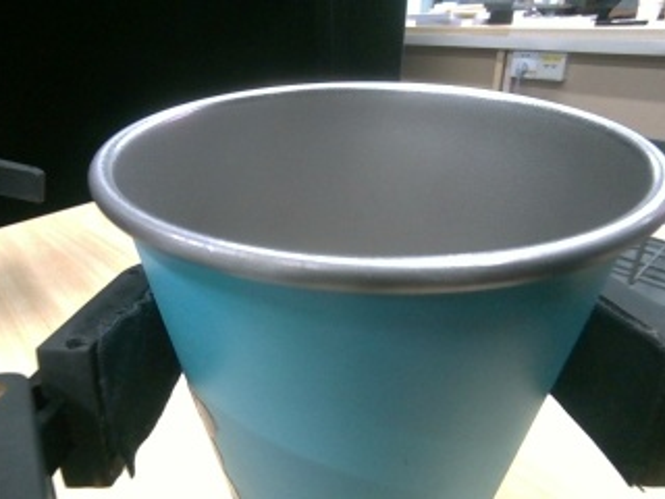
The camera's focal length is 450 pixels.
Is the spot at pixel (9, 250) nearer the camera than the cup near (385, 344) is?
no
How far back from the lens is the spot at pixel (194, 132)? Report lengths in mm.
Maybe 93 mm.
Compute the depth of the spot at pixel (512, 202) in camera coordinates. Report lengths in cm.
9.7 cm, roughly.
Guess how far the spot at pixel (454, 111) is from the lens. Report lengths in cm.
It's roughly 10.6 cm from the lens.
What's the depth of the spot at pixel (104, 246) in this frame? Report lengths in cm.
I'd estimate 39.4 cm.
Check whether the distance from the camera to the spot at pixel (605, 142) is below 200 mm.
yes
